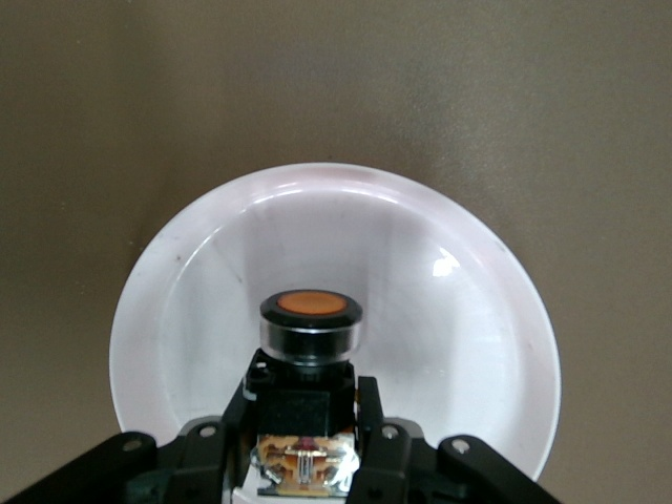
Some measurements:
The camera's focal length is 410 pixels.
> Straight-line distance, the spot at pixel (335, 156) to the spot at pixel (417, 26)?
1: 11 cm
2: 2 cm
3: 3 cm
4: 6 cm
4
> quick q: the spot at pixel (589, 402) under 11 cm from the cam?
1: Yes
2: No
2
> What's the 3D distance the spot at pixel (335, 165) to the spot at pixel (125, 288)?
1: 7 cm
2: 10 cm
2
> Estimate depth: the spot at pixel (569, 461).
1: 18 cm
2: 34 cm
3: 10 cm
1
